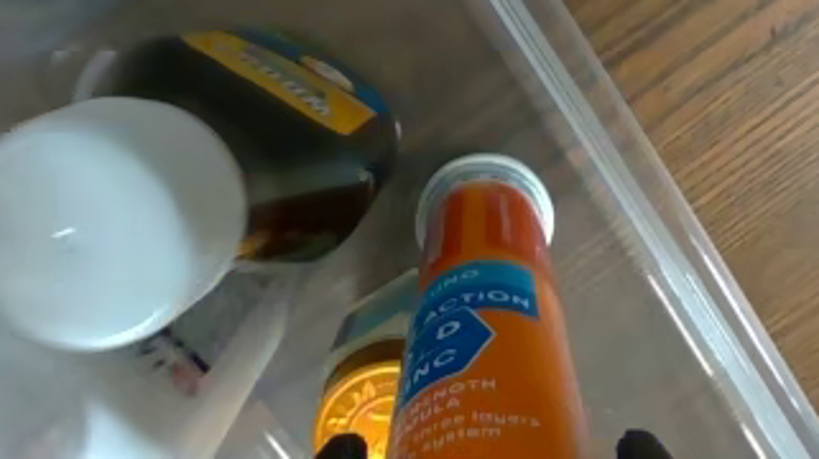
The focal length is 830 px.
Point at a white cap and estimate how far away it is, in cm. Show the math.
Location: (100, 205)
Endpoints: (61, 108), (148, 331)
Apparent size = √((148 - 61)² + (331 - 108)²) = 239 px
Physical size ≈ 2.9 cm
Depth = focal length × physical size / apparent size = 830 × 2.9 / 239 = 10.1 cm
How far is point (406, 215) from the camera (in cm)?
21.8
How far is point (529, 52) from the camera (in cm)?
21.0
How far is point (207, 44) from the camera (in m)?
0.145
